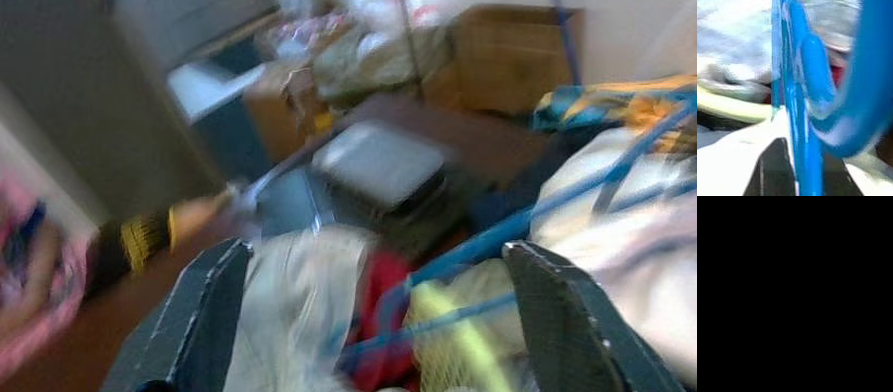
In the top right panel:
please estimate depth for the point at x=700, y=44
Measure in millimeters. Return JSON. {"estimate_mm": 307}
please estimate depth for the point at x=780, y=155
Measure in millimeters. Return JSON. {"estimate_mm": 87}
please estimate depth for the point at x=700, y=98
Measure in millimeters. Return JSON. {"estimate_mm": 272}
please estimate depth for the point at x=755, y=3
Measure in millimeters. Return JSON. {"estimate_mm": 315}
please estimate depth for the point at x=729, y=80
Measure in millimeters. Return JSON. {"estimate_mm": 301}
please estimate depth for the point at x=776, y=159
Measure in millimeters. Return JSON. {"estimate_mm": 85}
